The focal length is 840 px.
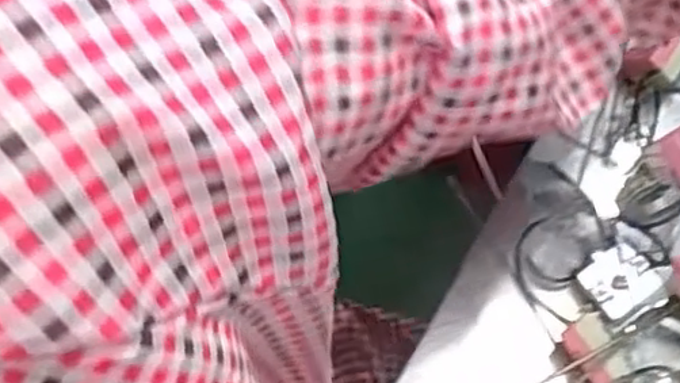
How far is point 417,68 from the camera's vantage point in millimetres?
262

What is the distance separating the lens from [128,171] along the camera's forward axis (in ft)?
0.587

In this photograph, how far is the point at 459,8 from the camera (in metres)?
0.250

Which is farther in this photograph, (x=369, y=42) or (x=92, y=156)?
(x=369, y=42)

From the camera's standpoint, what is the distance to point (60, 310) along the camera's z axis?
6.60 inches

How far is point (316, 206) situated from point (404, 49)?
0.065 metres

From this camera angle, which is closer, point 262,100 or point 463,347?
point 262,100

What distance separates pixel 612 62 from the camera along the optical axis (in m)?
0.316

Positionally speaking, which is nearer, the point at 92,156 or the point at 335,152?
the point at 92,156

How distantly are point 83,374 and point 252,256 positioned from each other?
0.055 m

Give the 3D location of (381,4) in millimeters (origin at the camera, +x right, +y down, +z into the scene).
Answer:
(12, -52, 237)

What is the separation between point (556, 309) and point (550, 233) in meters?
0.046

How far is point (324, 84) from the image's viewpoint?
9.32 inches

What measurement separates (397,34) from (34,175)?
0.394ft

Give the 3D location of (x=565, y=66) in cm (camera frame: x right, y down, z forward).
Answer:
(8.7, -4.8, 32.1)

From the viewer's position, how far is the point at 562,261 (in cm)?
49.7

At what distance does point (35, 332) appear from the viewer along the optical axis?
0.165m

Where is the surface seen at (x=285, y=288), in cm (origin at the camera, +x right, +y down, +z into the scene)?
(-1.5, 2.7, 23.5)

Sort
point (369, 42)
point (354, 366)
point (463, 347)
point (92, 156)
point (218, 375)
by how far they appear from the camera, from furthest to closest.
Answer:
point (354, 366), point (463, 347), point (369, 42), point (218, 375), point (92, 156)

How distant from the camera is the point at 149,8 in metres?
0.183

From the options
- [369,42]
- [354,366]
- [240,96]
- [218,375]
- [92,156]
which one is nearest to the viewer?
[92,156]

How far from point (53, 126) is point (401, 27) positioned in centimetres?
11.3

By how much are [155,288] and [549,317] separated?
35.4 centimetres
